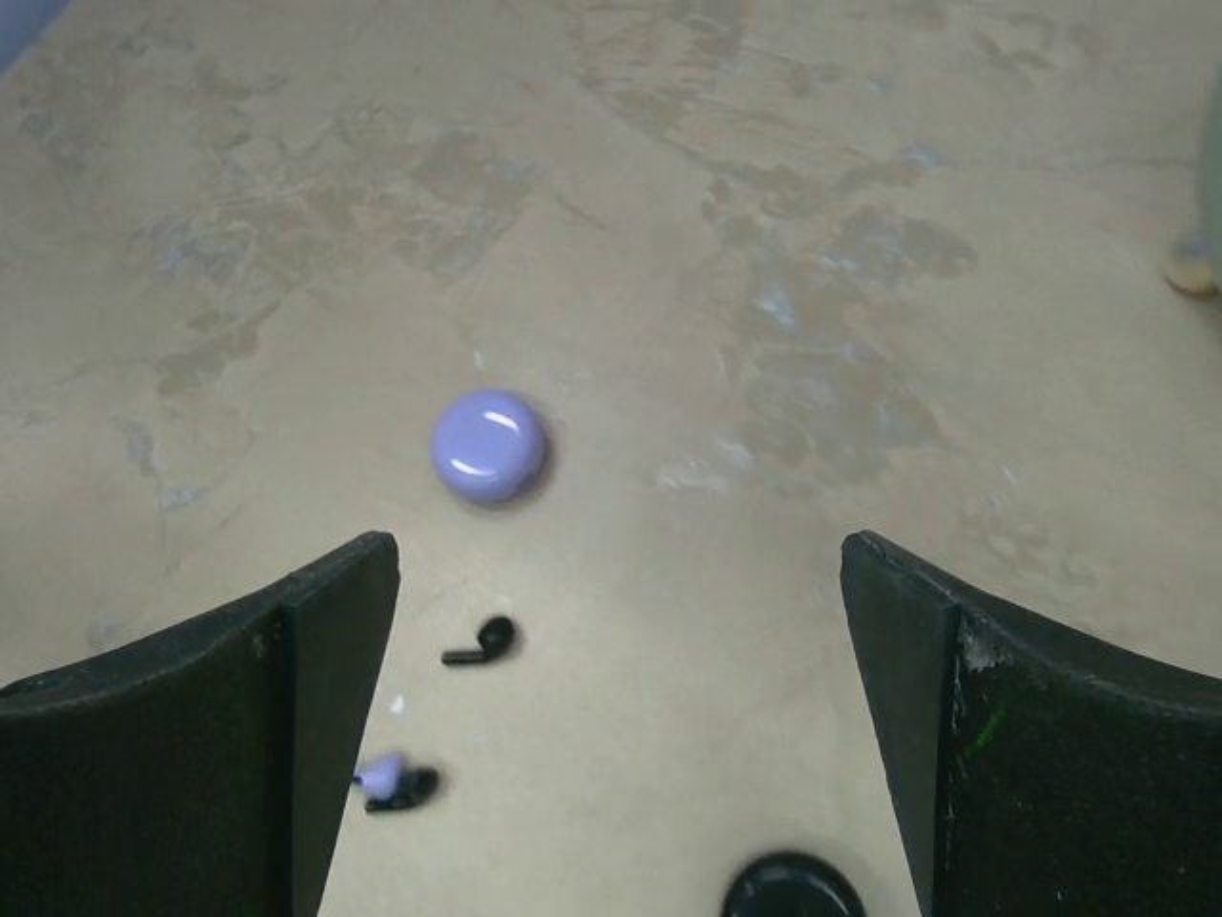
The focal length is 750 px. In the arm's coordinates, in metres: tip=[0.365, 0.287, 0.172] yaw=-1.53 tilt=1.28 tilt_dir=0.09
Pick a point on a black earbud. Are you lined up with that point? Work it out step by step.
Black earbud: at (499, 631)
Going straight down, the gripper lands at: (694, 658)
Error right in the image ≈ -0.076 m
Error up in the image ≈ 0.011 m
Image right, in the arm's axes = (cos(yaw), sin(yaw)) = (cos(-1.53), sin(-1.53)) = (0.041, -0.999)
Image up, in the arm's axes = (-sin(yaw), cos(yaw)) = (0.999, 0.041)
Move = error right · image right + error up · image up = -0.076 · (0.041, -0.999) + 0.011 · (0.999, 0.041) = (0.008, 0.076) m
Goal = tip + move = (0.365, 0.287) + (0.008, 0.076) = (0.373, 0.363) m
Distance to move = √(0.008² + 0.076²) = 0.076 m
Lined up (within 0.02 m)? 0.076 ≥ 0.02, so no
